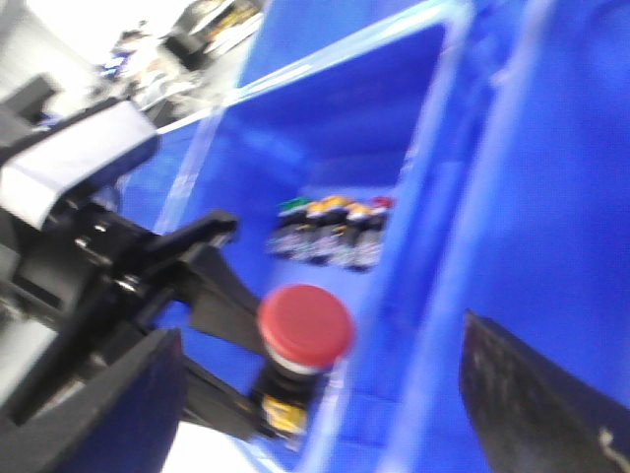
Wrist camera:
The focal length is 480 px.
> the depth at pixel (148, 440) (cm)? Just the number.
9.5
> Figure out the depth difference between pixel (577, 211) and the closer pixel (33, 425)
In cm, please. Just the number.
17.2
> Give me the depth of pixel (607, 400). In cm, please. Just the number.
7.9
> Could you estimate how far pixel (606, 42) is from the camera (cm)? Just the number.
25.6
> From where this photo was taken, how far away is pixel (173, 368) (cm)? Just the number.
10.9
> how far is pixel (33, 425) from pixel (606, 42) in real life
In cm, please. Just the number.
29.5
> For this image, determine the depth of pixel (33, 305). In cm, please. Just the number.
21.2
